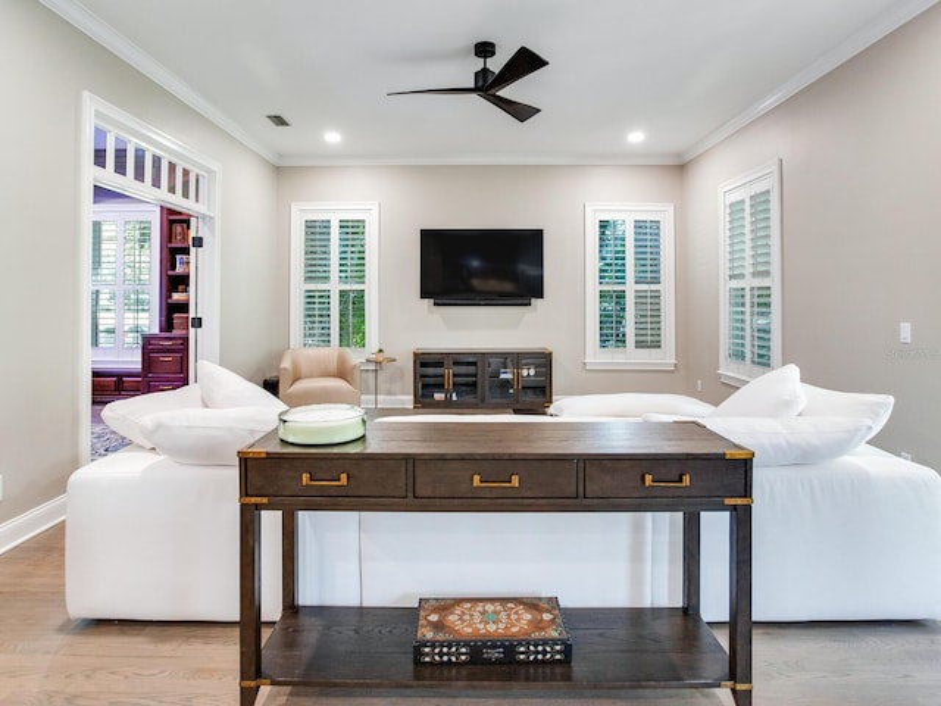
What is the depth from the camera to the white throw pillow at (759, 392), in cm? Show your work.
Edge pixels: (709, 415), (804, 394)
True size parallel to the image plane: about 38.9 cm
Size in pixels = sqrt((804 - 709)^2 + (415 - 394)^2) = 97 px
Focal length: about 550 px
Distance from the camera = focal length * true size / size in pixels = 550 * 38.9 / 97 = 220.6 cm
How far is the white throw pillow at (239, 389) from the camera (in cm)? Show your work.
Edge pixels: (202, 403), (287, 406)
True size parallel to the image plane: about 36.8 cm
Size in pixels = sqrt((287 - 202)^2 + (406 - 403)^2) = 85 px
Distance from the camera = focal length * true size / size in pixels = 550 * 36.8 / 85 = 238.1 cm
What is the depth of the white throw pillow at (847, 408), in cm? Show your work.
Edge pixels: (802, 409), (888, 420)
True size parallel to the image plane: about 32.3 cm
Size in pixels = sqrt((888 - 802)^2 + (420 - 409)^2) = 87 px
Distance from the camera = focal length * true size / size in pixels = 550 * 32.3 / 87 = 204.2 cm
